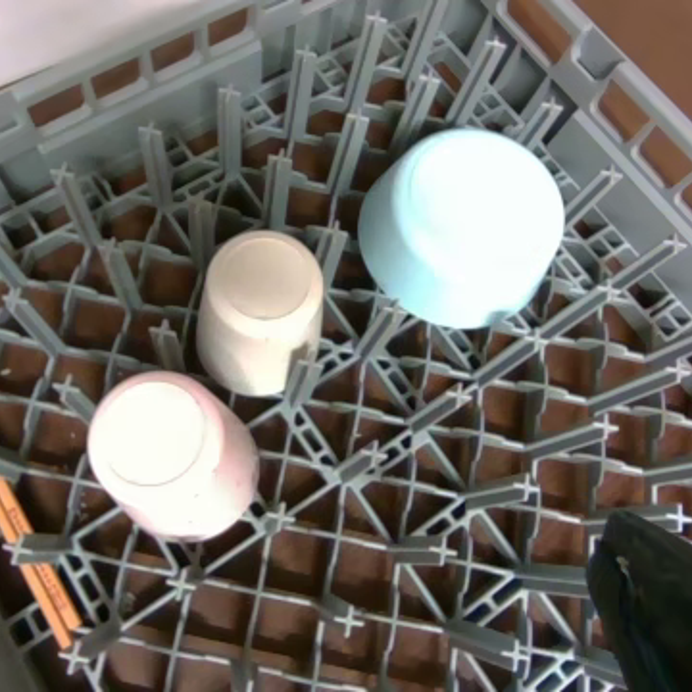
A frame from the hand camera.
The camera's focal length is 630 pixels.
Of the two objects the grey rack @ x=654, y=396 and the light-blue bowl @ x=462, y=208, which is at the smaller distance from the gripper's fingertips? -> The light-blue bowl.
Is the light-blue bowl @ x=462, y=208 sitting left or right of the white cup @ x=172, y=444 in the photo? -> Right.
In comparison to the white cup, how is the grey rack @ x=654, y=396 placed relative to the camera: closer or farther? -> Farther.
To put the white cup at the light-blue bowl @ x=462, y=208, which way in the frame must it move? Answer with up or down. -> Up.
